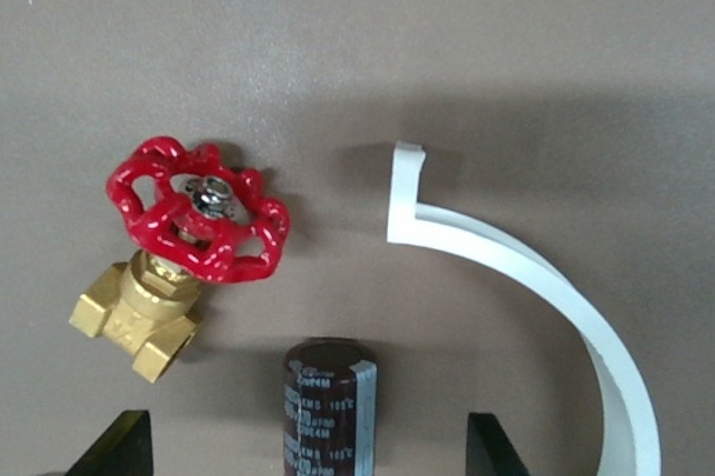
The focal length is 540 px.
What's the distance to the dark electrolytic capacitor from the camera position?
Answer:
15.7 cm
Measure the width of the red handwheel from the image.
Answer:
4.7 cm
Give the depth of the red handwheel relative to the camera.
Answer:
14.5 cm
